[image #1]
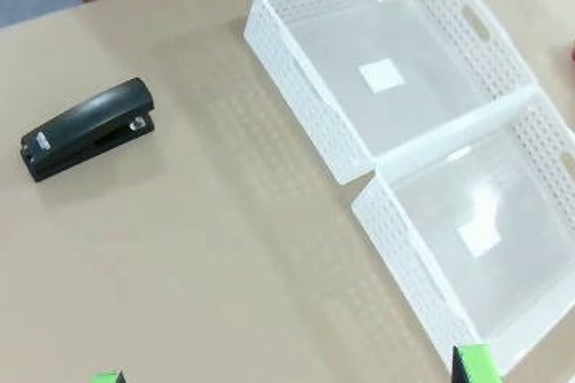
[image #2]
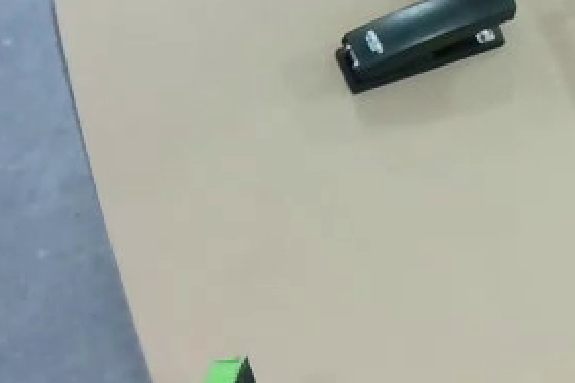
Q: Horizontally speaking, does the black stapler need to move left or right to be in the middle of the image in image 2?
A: left
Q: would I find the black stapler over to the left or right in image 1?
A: left
